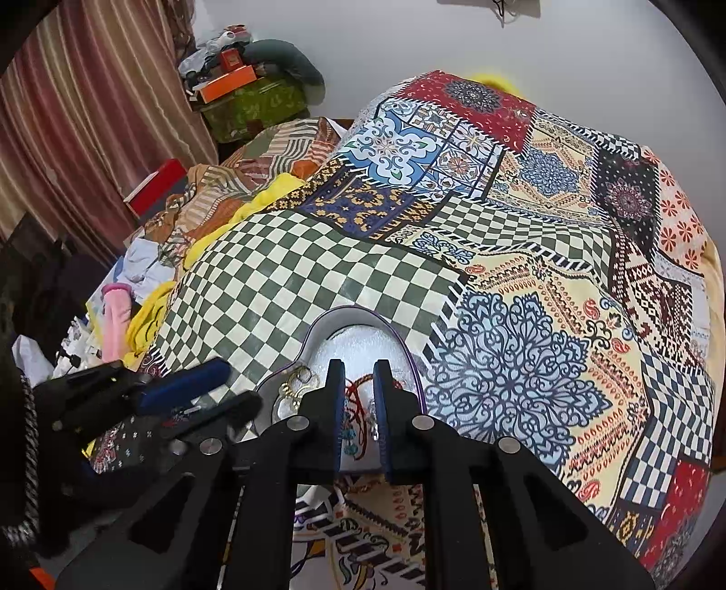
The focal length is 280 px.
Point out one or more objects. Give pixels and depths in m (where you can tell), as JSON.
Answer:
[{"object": "heart-shaped box", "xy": [313, 331], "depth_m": 0.169}, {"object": "striped curtain", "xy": [82, 136]}, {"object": "red thread bracelet", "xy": [356, 395]}]

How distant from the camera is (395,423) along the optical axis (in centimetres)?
8.1

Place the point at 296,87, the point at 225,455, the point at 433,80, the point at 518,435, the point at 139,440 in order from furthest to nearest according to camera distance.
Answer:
the point at 296,87
the point at 433,80
the point at 518,435
the point at 139,440
the point at 225,455

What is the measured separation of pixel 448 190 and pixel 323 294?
0.735ft

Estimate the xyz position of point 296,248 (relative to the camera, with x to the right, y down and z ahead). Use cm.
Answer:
(-4.8, -4.3, 22.8)

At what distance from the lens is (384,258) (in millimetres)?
209

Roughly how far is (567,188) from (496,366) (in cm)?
36.6

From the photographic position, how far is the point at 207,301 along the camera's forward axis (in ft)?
0.71

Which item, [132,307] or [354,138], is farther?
[132,307]

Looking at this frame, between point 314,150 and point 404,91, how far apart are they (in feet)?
1.43

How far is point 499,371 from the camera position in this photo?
156 mm

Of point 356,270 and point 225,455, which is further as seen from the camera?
point 356,270

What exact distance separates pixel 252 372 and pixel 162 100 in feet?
5.74

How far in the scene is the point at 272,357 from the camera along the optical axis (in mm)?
197

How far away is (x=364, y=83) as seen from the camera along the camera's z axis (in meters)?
1.11

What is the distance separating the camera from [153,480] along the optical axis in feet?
0.22

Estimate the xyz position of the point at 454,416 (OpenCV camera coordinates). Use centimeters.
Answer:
(6.2, 7.1, 15.3)

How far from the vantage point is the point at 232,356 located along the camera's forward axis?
194 millimetres
